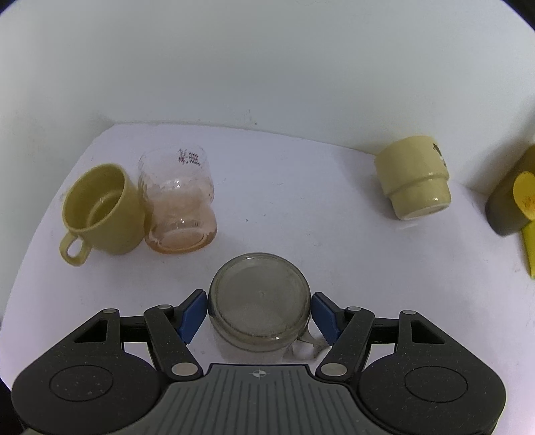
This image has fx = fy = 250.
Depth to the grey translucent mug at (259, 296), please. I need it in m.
0.132 m
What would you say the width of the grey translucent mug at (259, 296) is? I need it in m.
0.055 m
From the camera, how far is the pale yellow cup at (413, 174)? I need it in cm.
22.4 cm
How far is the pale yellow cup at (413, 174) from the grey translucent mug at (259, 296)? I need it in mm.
209 mm
